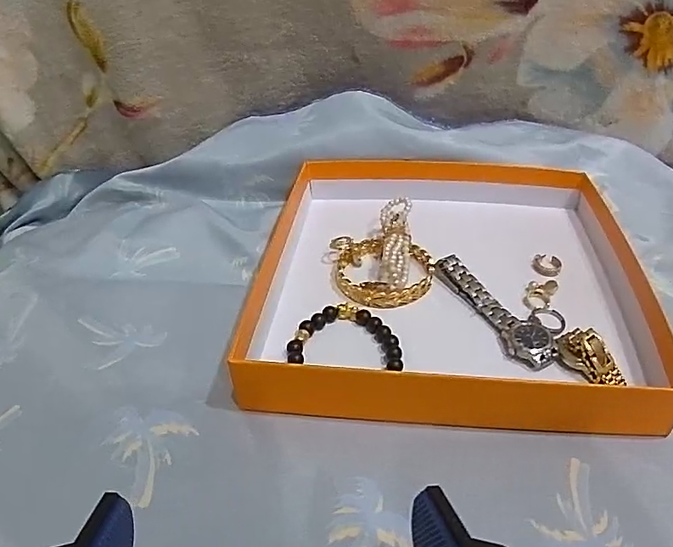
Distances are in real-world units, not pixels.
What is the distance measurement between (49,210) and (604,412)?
0.474 meters

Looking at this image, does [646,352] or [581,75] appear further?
[581,75]

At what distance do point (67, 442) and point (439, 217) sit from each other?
0.269 metres

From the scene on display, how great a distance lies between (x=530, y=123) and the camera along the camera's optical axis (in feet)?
1.328

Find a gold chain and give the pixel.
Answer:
[385,300]

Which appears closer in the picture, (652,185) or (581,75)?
(652,185)

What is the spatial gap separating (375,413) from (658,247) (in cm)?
25.3

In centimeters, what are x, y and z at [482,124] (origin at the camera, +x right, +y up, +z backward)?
(11.6, 12.0, -39.2)

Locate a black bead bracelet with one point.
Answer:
(347, 334)

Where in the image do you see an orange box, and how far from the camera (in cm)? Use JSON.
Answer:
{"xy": [455, 397], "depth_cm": 20.1}

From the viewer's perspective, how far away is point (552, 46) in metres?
0.381

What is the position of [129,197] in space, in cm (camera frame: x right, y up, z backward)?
(-16.7, 6.7, -40.3)

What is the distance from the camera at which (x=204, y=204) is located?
377 millimetres

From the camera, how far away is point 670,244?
1.046 feet

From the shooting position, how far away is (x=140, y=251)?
336mm

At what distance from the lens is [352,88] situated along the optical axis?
16.42 inches

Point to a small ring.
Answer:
(548,263)

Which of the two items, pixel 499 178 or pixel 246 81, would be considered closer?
pixel 499 178

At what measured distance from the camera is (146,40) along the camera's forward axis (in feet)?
1.237

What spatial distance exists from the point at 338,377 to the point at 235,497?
0.062 m

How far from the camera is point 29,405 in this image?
217 mm

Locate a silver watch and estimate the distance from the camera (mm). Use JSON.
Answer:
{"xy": [504, 315], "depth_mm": 265}

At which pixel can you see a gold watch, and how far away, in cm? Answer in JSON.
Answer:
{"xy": [593, 357], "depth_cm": 22.6}
